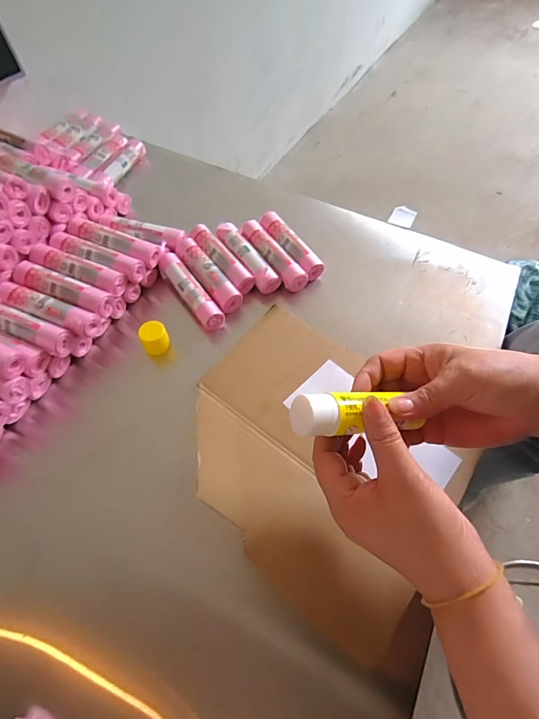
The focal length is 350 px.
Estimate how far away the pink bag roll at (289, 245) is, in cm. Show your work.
Edges: (265, 213), (320, 276)
True size ≈ 11.4 cm
Size in pixels = √((320 - 265)² + (276 - 213)²) = 84 px
Depth = focal length · true size / size in pixels = 350 · 11.4 / 84 = 47.5 cm
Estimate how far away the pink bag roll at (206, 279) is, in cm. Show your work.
Edges: (177, 241), (238, 309)
True size ≈ 11.7 cm
Size in pixels = √((238 - 177)² + (309 - 241)²) = 91 px
Depth = focal length · true size / size in pixels = 350 · 11.7 / 91 = 45.0 cm
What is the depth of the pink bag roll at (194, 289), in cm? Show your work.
Edges: (161, 254), (220, 328)
True size ≈ 11.7 cm
Size in pixels = √((220 - 161)² + (328 - 254)²) = 95 px
Depth = focal length · true size / size in pixels = 350 · 11.7 / 95 = 43.1 cm
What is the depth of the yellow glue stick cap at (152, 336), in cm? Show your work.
Edges: (145, 322), (164, 355)
True size ≈ 4.3 cm
Size in pixels = √((164 - 145)² + (355 - 322)²) = 38 px
Depth = focal length · true size / size in pixels = 350 · 4.3 / 38 = 39.6 cm
